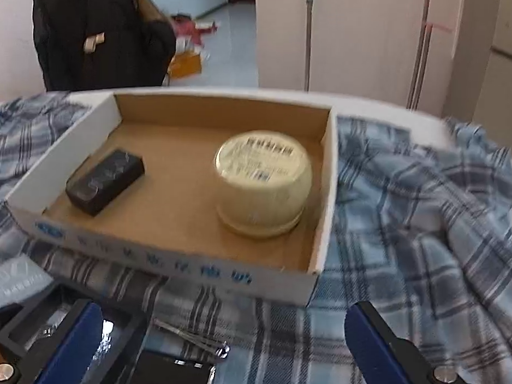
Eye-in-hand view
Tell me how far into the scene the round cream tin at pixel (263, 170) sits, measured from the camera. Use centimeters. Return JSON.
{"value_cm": 22.4}

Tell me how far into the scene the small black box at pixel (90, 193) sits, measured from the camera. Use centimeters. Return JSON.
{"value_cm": 26.3}

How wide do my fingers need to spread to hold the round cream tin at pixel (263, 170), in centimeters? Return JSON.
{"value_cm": 6.3}

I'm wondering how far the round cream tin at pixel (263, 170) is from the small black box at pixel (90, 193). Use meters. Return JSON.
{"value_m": 0.143}

